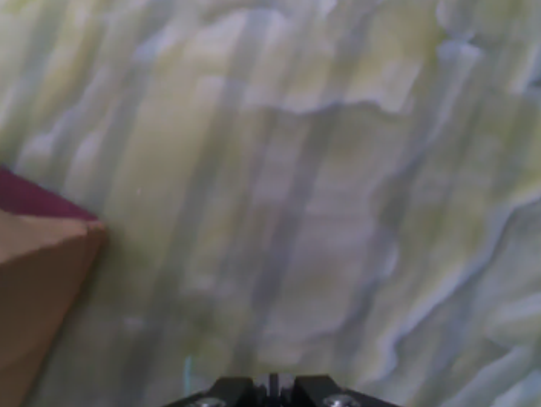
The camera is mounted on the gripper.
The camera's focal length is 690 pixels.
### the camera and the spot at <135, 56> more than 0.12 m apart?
Yes.

